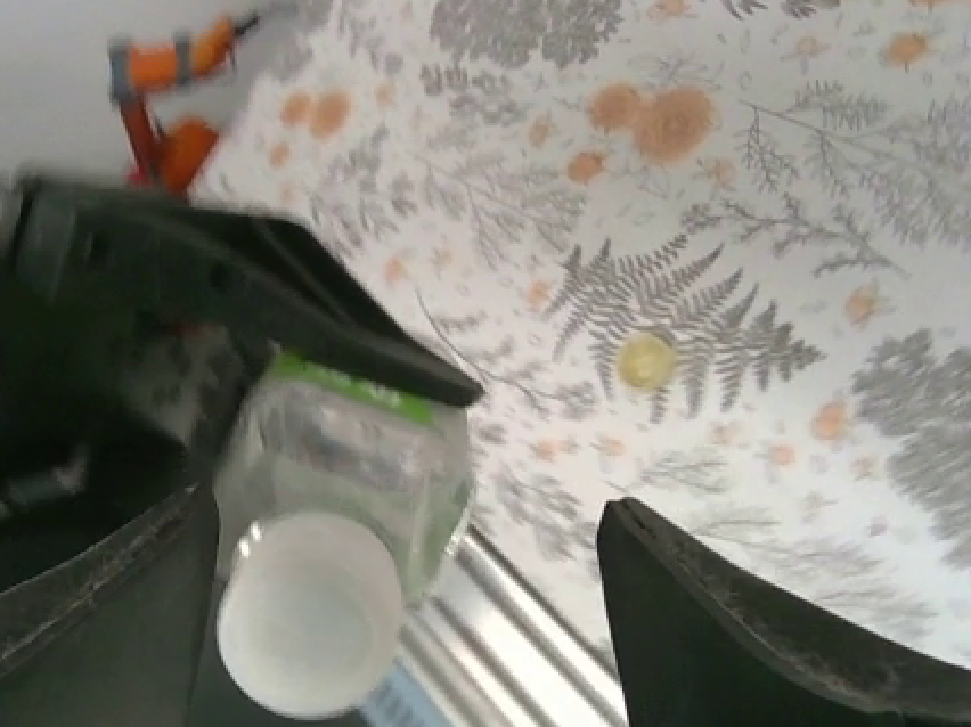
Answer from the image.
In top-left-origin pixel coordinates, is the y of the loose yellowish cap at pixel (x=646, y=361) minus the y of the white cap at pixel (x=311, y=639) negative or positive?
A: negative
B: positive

A: negative

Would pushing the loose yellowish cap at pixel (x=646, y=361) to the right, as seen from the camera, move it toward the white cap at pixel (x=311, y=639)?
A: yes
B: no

B: no

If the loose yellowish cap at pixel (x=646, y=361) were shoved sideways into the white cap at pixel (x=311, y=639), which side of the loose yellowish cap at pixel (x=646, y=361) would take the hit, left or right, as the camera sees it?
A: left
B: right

A: left

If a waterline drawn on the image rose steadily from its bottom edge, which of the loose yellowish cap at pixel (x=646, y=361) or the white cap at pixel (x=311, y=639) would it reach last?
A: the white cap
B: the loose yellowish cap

B: the loose yellowish cap

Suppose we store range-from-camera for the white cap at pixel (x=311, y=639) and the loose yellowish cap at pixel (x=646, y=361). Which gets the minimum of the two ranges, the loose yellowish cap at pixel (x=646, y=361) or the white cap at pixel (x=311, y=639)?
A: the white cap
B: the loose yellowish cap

A: the white cap

